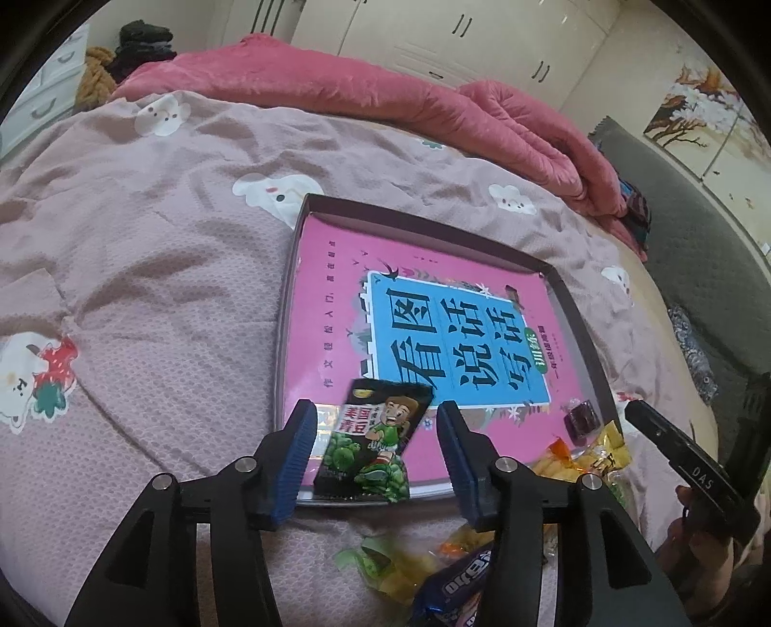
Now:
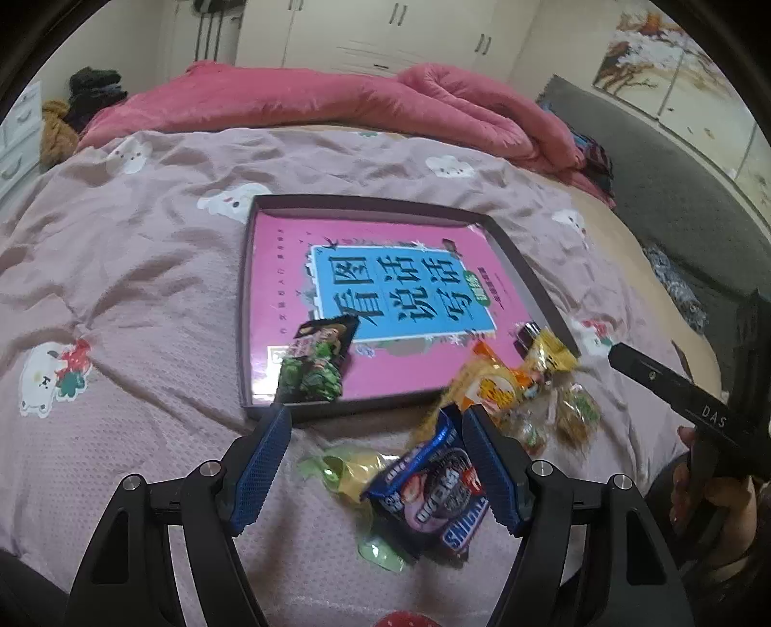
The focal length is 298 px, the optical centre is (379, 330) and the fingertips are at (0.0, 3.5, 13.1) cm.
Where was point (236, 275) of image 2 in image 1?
[273, 295]
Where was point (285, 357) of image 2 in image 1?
[336, 431]
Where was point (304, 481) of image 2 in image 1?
[338, 571]
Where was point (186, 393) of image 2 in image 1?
[195, 452]
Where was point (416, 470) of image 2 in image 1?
[478, 585]
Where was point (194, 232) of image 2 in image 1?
[225, 225]
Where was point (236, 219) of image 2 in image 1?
[280, 218]
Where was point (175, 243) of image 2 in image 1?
[199, 235]
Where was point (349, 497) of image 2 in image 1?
[391, 597]
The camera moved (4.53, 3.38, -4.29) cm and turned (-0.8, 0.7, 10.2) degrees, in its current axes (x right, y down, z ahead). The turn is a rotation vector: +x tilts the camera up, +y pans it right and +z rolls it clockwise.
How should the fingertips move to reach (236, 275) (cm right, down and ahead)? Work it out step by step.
Match in image 1: (273, 295)
Lens distortion: too large to triangulate
Depth ≈ 23.1 cm
Right of the camera ≈ -12.2 cm
Down from the camera ≈ -4.7 cm
Offset = (right, down, depth) - fingertips = (-12.2, -4.7, 23.1) - (0.0, 3.5, 13.1) = (-12.2, -8.2, 10.0) cm
Would the fingertips close on that exact spot? no
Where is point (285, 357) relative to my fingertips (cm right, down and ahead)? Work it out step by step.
Match in image 1: (336, 431)
Lens distortion: small
Without the rotation = (336, 431) rotated by (0.8, -0.7, -10.2) degrees = (351, 433)
Disparity in y = 433 - 357 = 76 px
Pixels from centre = 433 - 330 = 103 px
Depth = (focal length * move down - pixels from centre * move ahead) / disparity = (298 * 3.38 - 103 * (-4.29)) / 76 = (1007.24 - (-441.87)) / 76 = 1449.11 / 76 = 19.1 cm
Right of the camera ≈ -6.2 cm
Down from the camera ≈ 1.8 cm
Offset = (right, down, depth) - fingertips = (-6.2, 1.8, 19.1) - (0.0, 3.5, 13.1) = (-6.2, -1.7, 6.0) cm
Would the fingertips close on that exact spot? no
